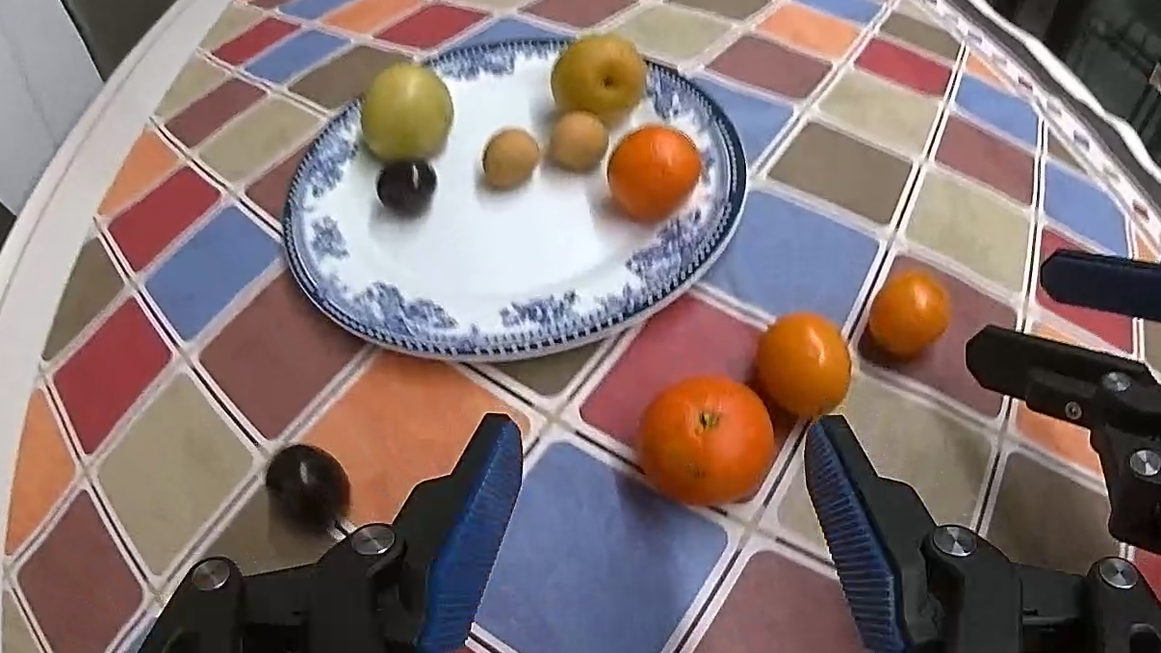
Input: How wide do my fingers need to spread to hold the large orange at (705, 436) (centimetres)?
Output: ~4.1 cm
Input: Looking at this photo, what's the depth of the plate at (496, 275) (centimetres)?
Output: ~23.1 cm
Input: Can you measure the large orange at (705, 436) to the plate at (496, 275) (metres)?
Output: ~0.114 m
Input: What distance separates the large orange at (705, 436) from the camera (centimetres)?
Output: ~16.3 cm
